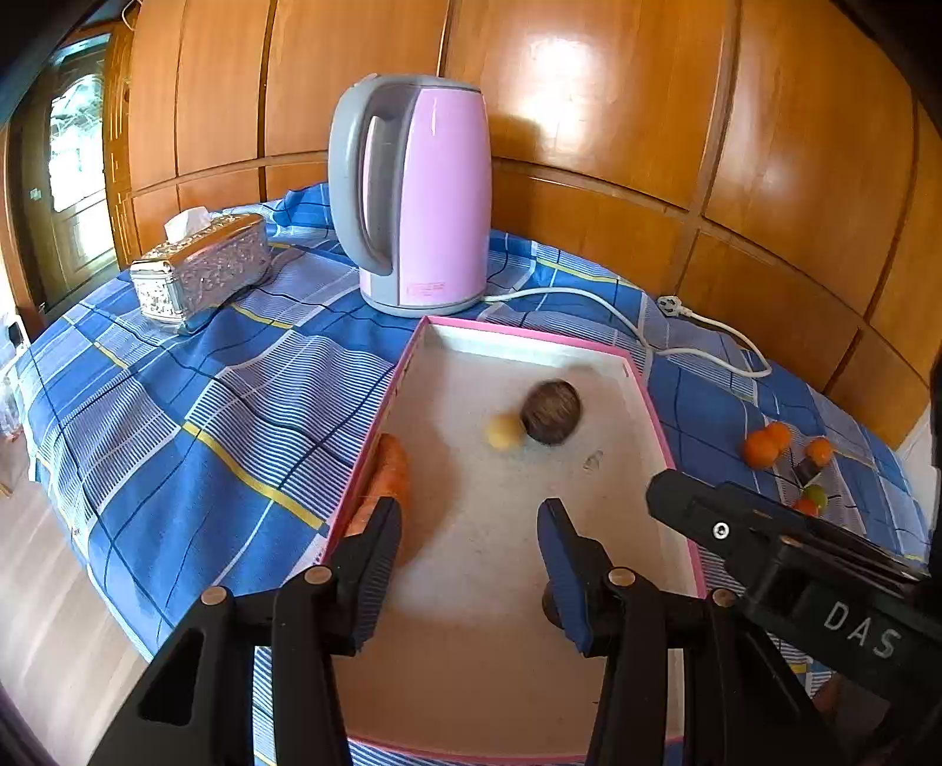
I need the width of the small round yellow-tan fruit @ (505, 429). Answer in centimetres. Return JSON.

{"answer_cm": 2.5}

